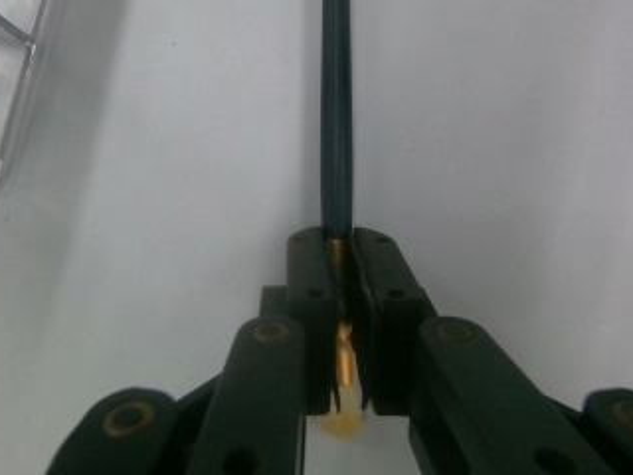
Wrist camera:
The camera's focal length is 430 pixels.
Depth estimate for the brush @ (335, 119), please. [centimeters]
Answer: 10.0
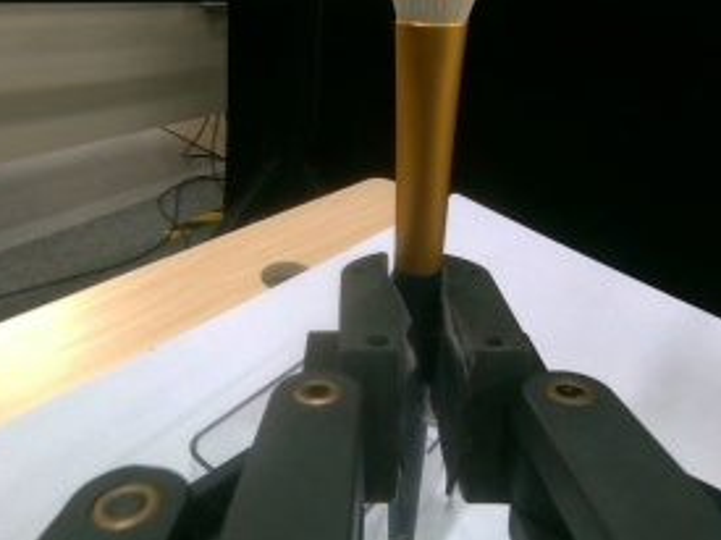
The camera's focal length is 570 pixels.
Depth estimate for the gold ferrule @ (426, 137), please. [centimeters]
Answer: 8.4
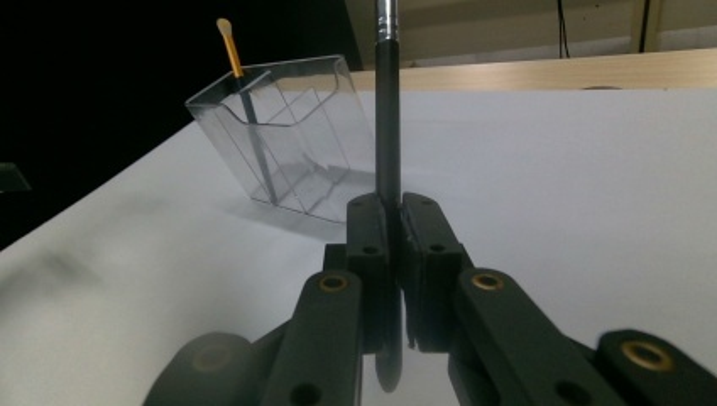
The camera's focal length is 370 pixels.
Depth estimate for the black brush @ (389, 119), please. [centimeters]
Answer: 9.2
